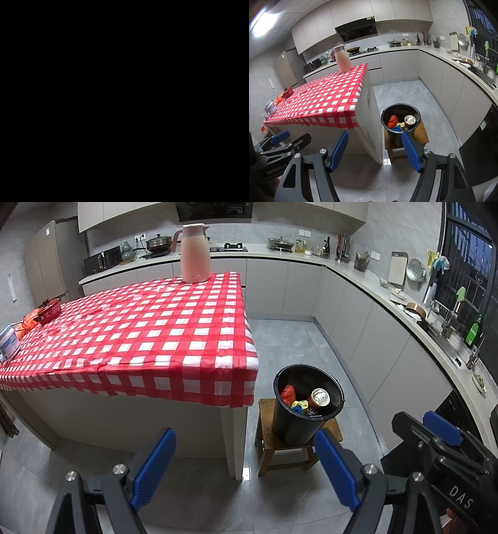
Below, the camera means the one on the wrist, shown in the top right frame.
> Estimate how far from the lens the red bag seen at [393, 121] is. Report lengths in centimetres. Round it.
About 64 cm.
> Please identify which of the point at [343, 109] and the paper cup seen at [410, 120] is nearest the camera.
The point at [343, 109].
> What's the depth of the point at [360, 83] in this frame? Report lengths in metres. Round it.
About 0.55 m.
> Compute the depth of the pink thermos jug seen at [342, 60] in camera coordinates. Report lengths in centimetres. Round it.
About 72 cm.
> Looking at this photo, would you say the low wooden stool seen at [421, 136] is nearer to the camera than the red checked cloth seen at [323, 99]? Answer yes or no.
No.
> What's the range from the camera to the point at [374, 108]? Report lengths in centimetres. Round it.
About 97 cm.
